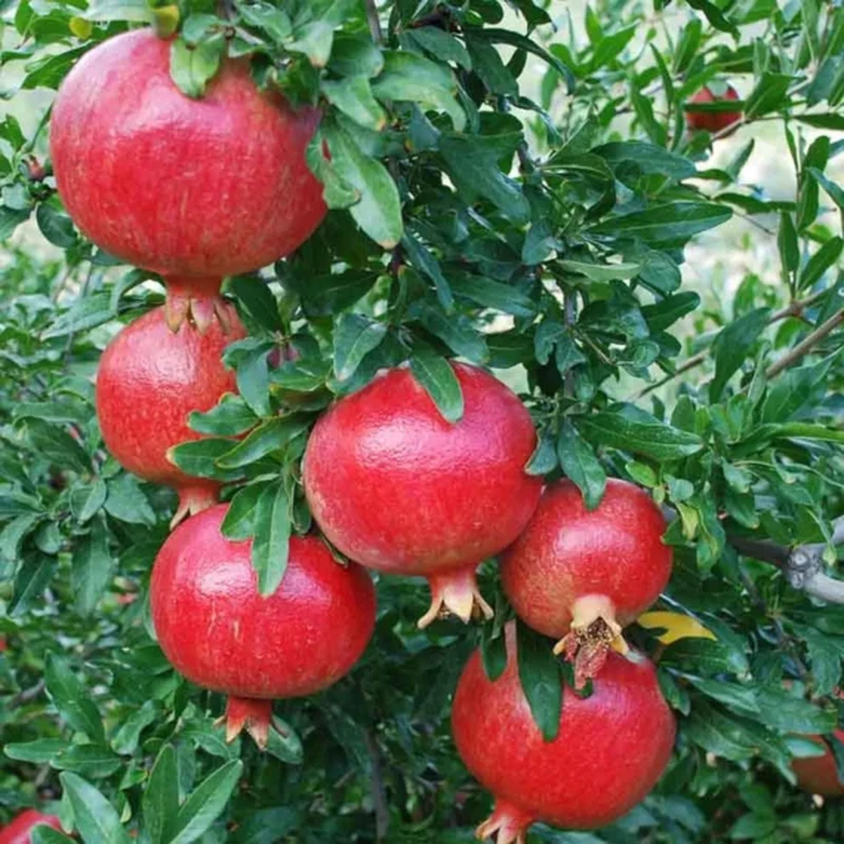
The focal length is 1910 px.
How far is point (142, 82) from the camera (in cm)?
63.3
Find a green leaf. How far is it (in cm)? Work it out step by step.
Position in the image: (665, 222)
Endpoints: (590, 230), (732, 215)
Size in pixels = sqrt((732 - 590)^2 + (230 - 215)^2) = 143 px
True size: about 5.8 cm
Depth = focal length * true size / size in pixels = 1910 * 5.8 / 143 = 77.5 cm
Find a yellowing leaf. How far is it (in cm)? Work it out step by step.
Position in the image: (674, 627)
Endpoints: (637, 619), (714, 634)
Size in pixels = sqrt((714 - 637)^2 + (634 - 619)^2) = 78 px
True size: about 3.4 cm
Depth = focal length * true size / size in pixels = 1910 * 3.4 / 78 = 83.3 cm
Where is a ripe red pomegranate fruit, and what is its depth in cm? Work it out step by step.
Position in the image: (181, 166)
Endpoints: (59, 98), (308, 234)
Size in pixels = sqrt((308 - 59)^2 + (234 - 98)^2) = 284 px
True size: about 9.5 cm
Depth = focal length * true size / size in pixels = 1910 * 9.5 / 284 = 63.9 cm
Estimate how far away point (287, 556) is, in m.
0.707
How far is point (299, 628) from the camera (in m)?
0.711
